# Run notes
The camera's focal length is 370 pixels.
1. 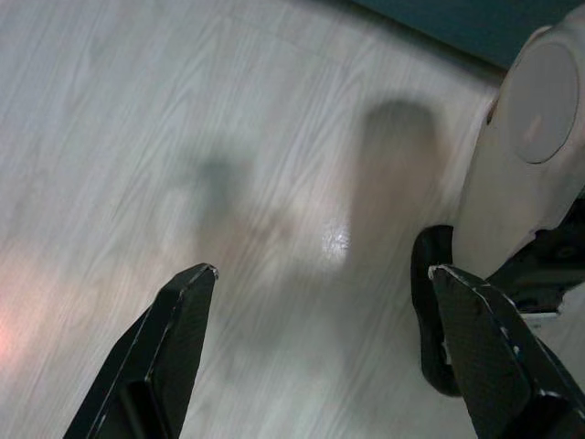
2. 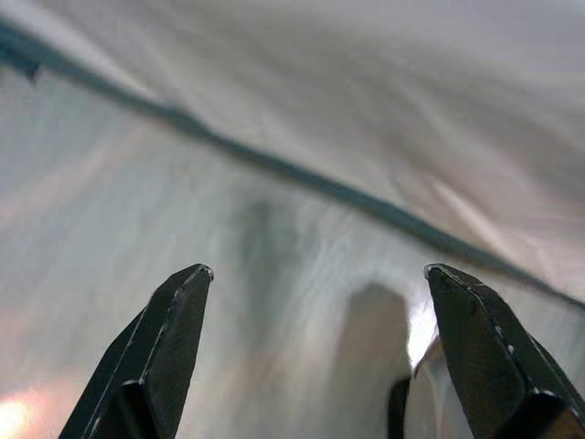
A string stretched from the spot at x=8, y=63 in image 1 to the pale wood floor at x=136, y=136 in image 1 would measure 197 mm.
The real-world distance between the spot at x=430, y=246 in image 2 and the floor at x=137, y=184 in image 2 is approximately 457 mm.
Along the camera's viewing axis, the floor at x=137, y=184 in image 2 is 591 mm out.
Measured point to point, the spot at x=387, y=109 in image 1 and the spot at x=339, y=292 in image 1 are 233 mm apart.
